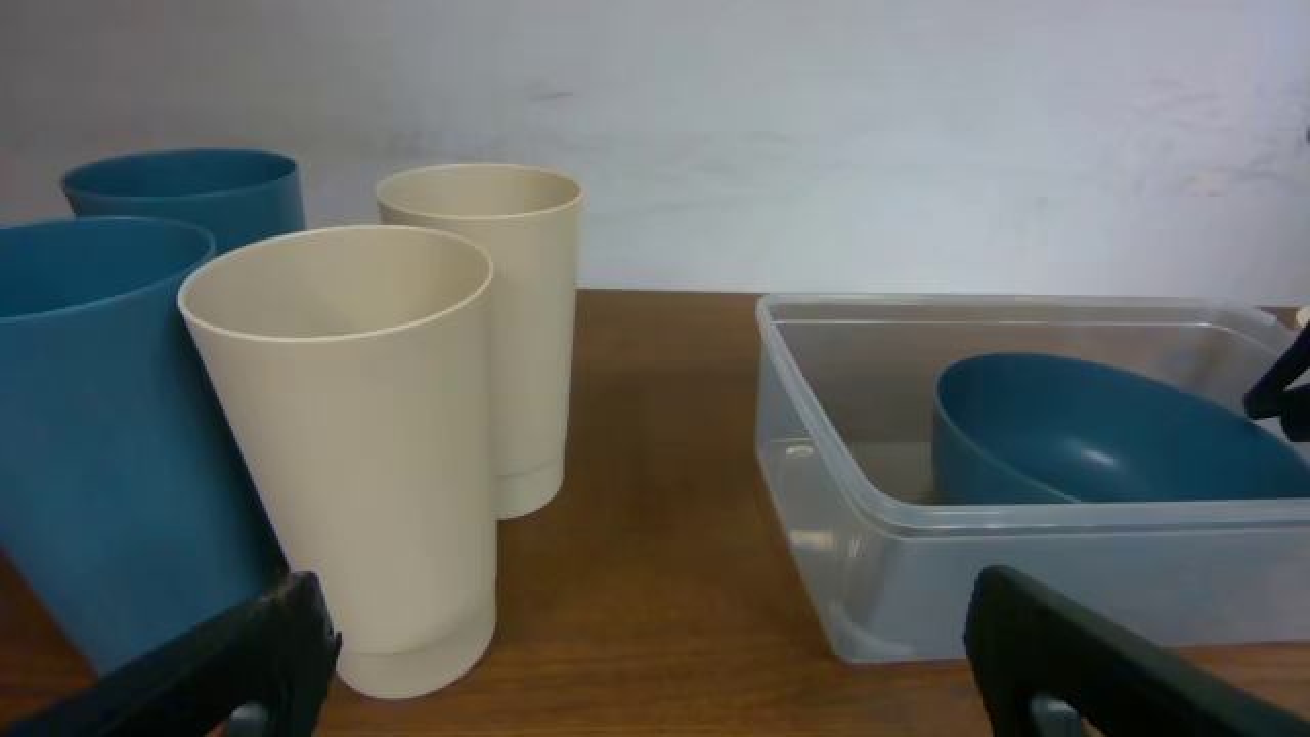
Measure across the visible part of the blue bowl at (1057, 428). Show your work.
True size ≈ 16.9 cm
Opposite edges: (934, 428), (1261, 428)
Apparent size = 1261 - 934 = 327 px
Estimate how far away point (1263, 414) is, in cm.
32.9
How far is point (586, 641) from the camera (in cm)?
28.9
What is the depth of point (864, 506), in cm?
23.6
